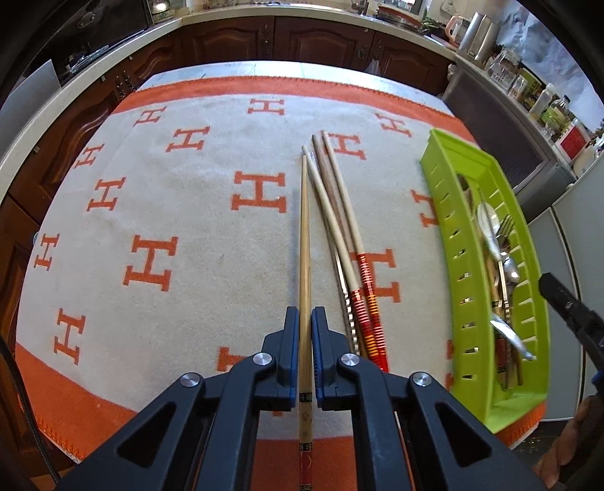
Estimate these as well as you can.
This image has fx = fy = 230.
Order the spot at <406, 127> and the spot at <226, 371> by distance to the camera: which is closest?
[A] the spot at <226, 371> [B] the spot at <406, 127>

A

Please report the distance between the lens and the spot at <448, 349>.
[A] 0.579m [B] 0.153m [C] 1.126m [D] 0.298m

B

Which object, the spot at <382, 386> or the spot at <415, 265>, has more distance to the camera?
[A] the spot at <415, 265> [B] the spot at <382, 386>

A

Give me the range from the camera to the spot at <494, 265>.
[A] 0.347m [B] 0.170m [C] 0.709m [D] 0.083m

B

Camera-to-spot at <357, 383> range?
[A] 0.050m [B] 0.070m

B

